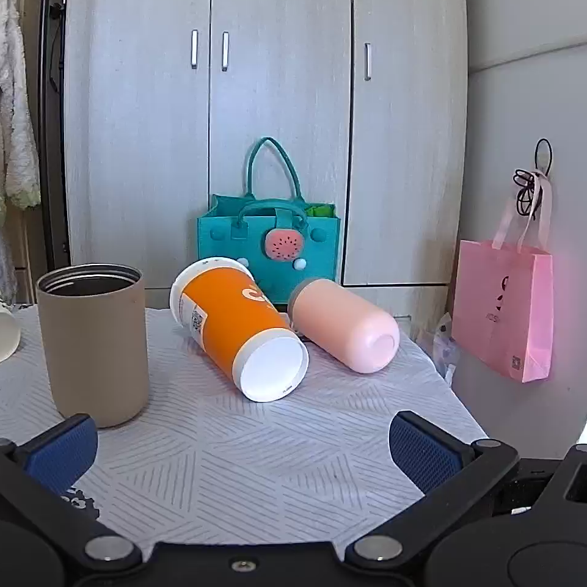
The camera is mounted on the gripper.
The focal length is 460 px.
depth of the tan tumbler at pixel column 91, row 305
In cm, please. 26.7 centimetres.
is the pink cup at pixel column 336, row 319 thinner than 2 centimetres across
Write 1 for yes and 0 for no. 0
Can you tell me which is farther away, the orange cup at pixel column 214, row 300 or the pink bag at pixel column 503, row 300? The pink bag.
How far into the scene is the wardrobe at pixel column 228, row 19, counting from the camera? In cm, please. 90.8 centimetres.
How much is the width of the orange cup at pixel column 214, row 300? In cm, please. 6.5 centimetres.
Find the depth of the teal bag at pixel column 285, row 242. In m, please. 0.900 metres.
